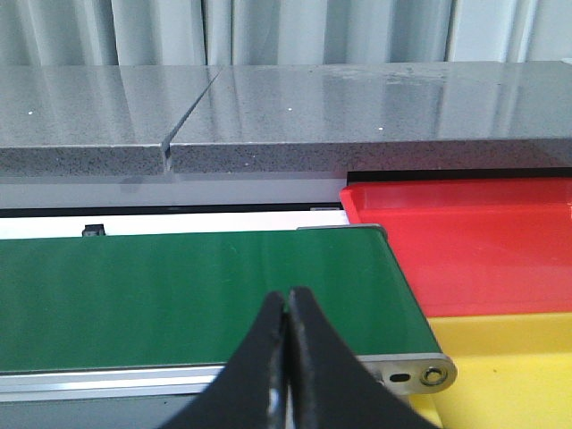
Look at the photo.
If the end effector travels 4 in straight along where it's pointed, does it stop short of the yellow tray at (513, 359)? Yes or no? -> Yes.
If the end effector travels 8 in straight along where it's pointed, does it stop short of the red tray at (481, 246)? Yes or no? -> Yes.
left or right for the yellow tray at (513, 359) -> Right.
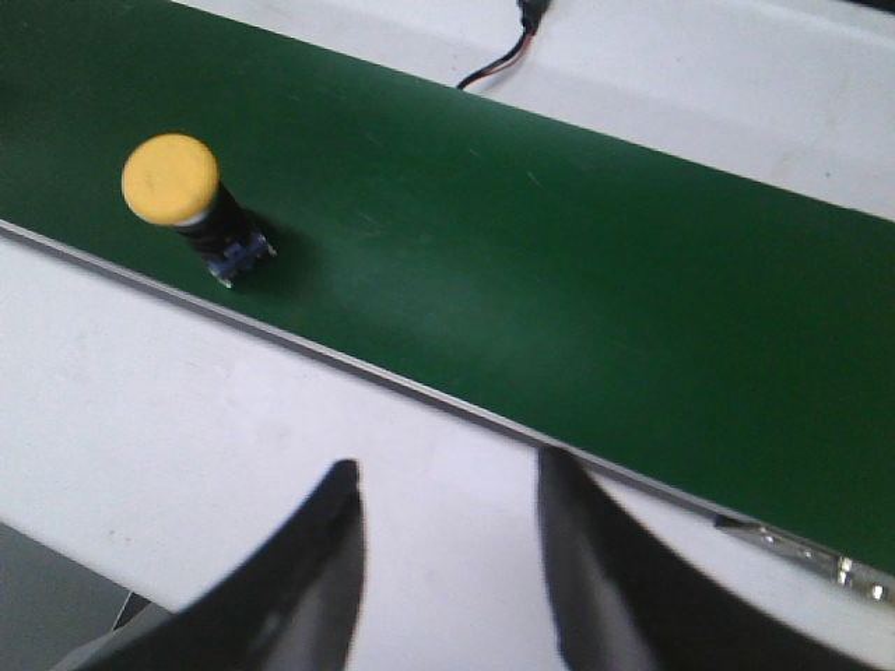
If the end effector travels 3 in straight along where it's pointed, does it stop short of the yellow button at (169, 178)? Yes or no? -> Yes.
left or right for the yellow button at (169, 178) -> Left.
